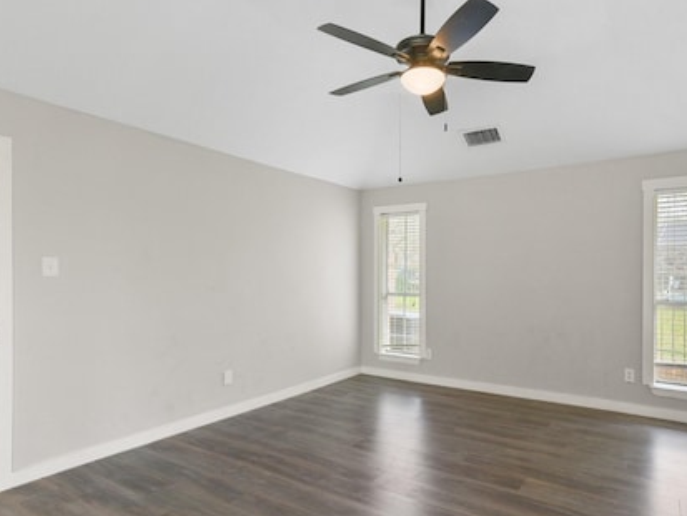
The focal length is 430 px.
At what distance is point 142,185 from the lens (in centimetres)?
390

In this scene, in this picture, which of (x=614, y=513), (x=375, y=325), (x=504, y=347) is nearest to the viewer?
(x=614, y=513)

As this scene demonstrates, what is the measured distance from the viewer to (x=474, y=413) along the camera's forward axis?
4.06m

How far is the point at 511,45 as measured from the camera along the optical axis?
2.68m

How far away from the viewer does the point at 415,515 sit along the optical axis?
7.83 ft

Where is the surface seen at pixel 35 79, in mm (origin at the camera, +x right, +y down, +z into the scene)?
(-1929, -1142, 3208)

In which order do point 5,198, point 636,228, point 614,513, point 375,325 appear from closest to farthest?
point 614,513, point 5,198, point 636,228, point 375,325

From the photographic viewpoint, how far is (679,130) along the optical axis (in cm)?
333

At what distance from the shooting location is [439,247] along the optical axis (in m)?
5.27

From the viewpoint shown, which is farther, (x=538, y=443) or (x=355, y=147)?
(x=355, y=147)

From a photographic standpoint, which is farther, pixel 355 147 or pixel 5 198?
pixel 355 147

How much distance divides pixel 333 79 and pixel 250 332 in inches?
104

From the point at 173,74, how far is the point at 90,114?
797mm

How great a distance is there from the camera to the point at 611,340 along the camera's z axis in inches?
156

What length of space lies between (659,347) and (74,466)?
5037mm

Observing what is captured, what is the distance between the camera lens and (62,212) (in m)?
3.48

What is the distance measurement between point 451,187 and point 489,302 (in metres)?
1.48

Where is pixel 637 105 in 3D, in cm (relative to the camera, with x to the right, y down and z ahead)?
(235, -121, 312)

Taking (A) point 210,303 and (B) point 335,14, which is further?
(A) point 210,303

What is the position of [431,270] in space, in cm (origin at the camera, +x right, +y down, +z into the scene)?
(115, 16, 534)

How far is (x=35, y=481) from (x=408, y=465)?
251cm

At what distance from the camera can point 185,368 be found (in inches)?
162

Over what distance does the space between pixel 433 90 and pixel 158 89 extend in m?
2.19
